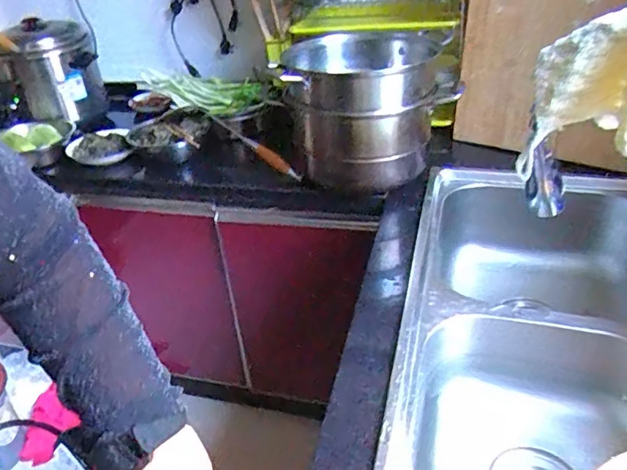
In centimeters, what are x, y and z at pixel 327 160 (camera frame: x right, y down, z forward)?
(2.5, -13.8, 96.8)

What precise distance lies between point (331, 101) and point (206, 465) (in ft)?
2.067

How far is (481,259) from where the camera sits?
1.031 meters

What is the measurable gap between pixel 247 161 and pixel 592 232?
2.193 ft

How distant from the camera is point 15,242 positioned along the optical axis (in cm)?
30.7

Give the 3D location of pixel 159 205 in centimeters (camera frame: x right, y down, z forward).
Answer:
(-34.0, -6.5, 113.9)

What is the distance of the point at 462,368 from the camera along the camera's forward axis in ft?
2.407

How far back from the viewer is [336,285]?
115.1cm

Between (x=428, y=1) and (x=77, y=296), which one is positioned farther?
(x=428, y=1)

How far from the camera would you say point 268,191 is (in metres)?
1.048

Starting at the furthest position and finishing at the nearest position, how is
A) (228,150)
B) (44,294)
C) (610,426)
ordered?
(228,150)
(610,426)
(44,294)

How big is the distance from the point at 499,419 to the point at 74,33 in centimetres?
125.9

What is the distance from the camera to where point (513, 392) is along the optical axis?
70.5cm

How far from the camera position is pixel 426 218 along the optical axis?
0.910 metres

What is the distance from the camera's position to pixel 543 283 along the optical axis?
98.7 cm

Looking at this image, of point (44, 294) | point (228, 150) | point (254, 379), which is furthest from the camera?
point (254, 379)

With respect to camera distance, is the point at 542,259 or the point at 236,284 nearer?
the point at 542,259

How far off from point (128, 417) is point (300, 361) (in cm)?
99.8

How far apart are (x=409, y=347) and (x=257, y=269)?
597 millimetres

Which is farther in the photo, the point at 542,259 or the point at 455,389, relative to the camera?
the point at 542,259

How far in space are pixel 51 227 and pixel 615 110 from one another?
0.552 m

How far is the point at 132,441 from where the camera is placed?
0.353 metres

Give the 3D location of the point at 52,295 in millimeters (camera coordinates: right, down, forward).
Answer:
(-172, 40, 339)
